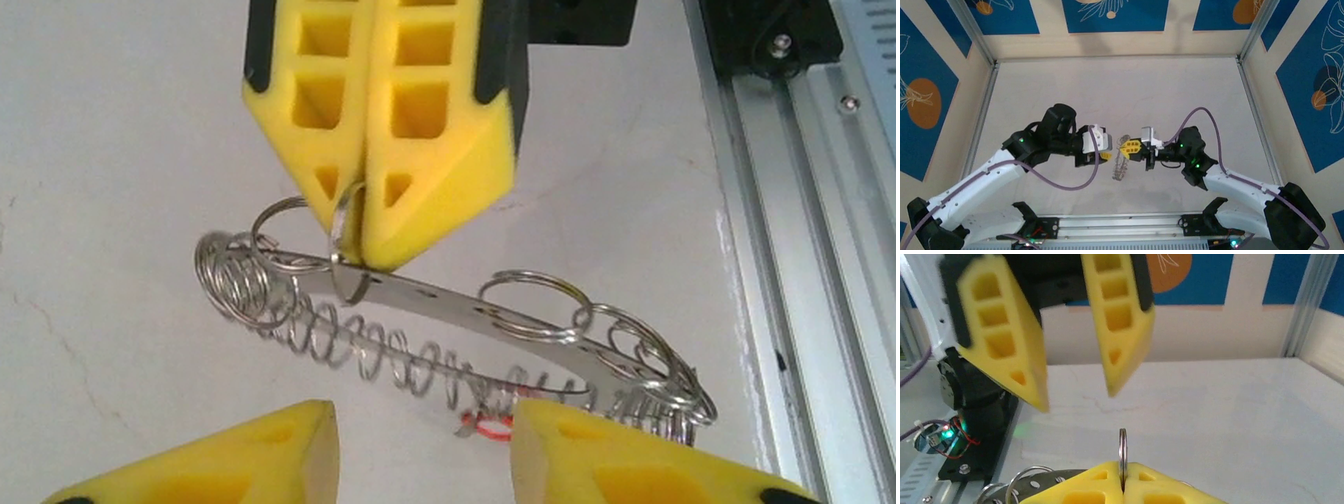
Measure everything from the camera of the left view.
Question: In the approach direction, what's the distance between the fingertips and the tiny red-edged key seen at x=492, y=422?
a) 166 centimetres
b) 77 centimetres
c) 16 centimetres
d) 35 centimetres
Answer: c)

Question: Relative to my fingertips, how far to the side is the tiny red-edged key seen at x=492, y=422?
a) 4 centimetres left
b) 4 centimetres right
Answer: b)

